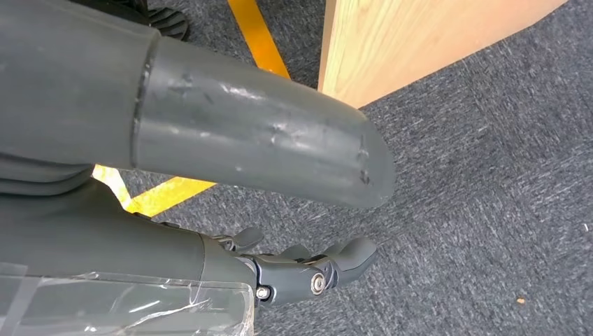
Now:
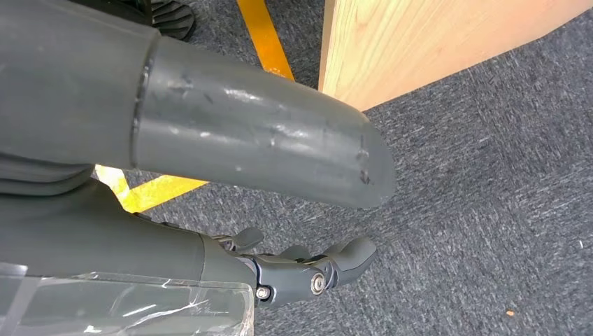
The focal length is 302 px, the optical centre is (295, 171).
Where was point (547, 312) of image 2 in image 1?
[558, 297]
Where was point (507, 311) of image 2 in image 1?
[517, 299]
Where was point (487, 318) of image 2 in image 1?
[498, 307]
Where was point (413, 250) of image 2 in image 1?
[420, 243]
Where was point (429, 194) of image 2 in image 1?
[432, 186]
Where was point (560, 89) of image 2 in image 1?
[554, 75]
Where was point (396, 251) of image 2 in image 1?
[402, 245]
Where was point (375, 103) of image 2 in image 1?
[372, 99]
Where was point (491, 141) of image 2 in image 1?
[490, 129]
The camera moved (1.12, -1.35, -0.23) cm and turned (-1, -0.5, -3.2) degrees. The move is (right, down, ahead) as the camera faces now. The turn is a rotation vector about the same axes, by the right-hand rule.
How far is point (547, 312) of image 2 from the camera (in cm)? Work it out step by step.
In image 1: (558, 297)
Lens distortion: small
Corrected for the turn = (558, 297) rotated by (1, 0.5, 3.2) degrees = (553, 306)
Disparity in x = 553 - 547 = 6 px, too small to triangulate
Estimated depth ≈ 72.3 cm
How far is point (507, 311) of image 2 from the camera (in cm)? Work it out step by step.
In image 1: (517, 299)
Lens distortion: small
Corrected for the turn = (517, 299) rotated by (1, 0.5, 3.2) degrees = (512, 306)
Disparity in x = 512 - 507 = 5 px, too small to triangulate
Estimated depth ≈ 72.5 cm
